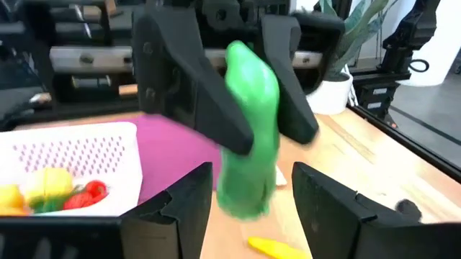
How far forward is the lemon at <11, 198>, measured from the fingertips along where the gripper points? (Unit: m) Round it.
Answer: About 0.12 metres
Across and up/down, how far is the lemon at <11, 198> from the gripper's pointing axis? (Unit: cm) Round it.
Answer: Left 26 centimetres and down 10 centimetres
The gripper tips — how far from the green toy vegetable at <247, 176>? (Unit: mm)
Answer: About 9 millimetres
